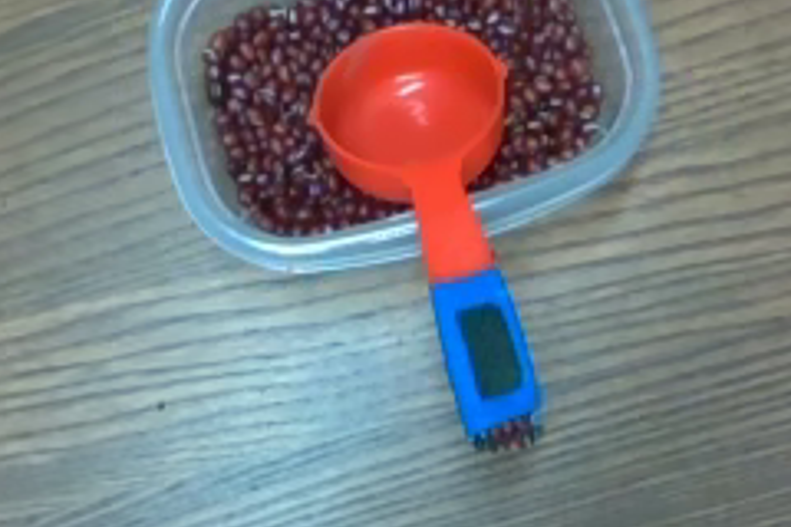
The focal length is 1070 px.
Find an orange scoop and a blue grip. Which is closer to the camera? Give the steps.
Orange scoop: at (407, 113), depth ≈ 38.1 cm
Blue grip: at (489, 357), depth ≈ 29.6 cm
Depths: 29.6 < 38.1
Answer: blue grip
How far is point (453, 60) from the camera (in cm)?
37.5
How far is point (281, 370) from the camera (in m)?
0.40
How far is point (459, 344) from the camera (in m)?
0.30
